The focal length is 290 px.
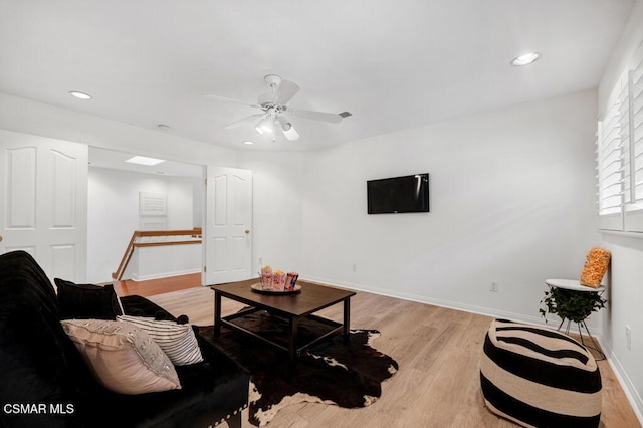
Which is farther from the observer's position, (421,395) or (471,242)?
(471,242)

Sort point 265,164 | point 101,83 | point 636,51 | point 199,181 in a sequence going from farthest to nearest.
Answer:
point 199,181 > point 265,164 > point 101,83 > point 636,51

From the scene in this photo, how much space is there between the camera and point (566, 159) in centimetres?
299

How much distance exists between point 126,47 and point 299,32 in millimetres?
1375

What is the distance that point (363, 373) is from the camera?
2100 mm

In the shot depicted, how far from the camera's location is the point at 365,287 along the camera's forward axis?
454 centimetres

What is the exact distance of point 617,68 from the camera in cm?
221

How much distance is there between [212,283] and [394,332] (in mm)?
3147

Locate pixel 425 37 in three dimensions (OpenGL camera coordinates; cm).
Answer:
(76, 128, -210)

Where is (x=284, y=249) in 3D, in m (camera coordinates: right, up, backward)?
(-0.69, -0.67, -5.42)

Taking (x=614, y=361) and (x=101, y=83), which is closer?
(x=614, y=361)

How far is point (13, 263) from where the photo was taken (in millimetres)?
1180

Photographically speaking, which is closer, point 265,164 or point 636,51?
point 636,51

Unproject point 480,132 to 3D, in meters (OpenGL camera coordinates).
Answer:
(1.94, 1.00, -3.51)

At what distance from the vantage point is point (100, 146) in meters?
3.70

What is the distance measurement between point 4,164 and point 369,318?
415cm

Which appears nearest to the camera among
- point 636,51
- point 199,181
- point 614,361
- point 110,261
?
point 636,51

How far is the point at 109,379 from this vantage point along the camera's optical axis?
1002mm

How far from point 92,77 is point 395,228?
3.86 metres

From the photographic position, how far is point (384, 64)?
2.45 metres

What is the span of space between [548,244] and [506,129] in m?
1.36

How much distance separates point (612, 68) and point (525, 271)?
78.8 inches

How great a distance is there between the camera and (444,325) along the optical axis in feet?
10.2
